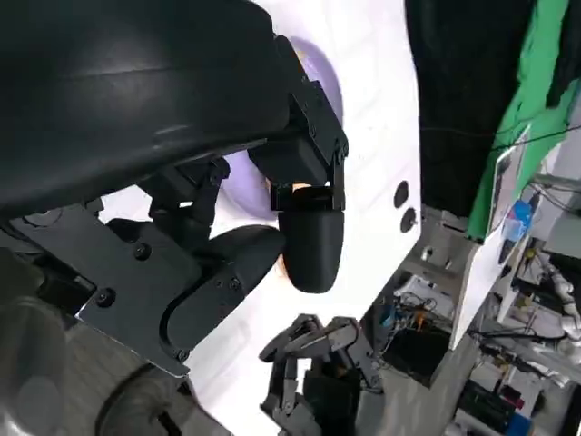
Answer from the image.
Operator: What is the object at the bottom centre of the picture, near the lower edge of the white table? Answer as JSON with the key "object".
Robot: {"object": "black robot gripper"}
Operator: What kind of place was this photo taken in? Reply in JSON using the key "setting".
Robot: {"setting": "cluttered indoor workspace or lab"}
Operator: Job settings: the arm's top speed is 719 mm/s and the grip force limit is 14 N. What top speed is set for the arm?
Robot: The arm's top speed is set to 719 mm/s.
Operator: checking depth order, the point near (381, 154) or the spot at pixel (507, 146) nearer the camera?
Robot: The point near (381, 154).
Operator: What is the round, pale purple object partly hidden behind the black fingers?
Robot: It looks like a pale purple plate or shallow dish.
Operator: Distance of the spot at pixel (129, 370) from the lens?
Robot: 122.1 centimetres.
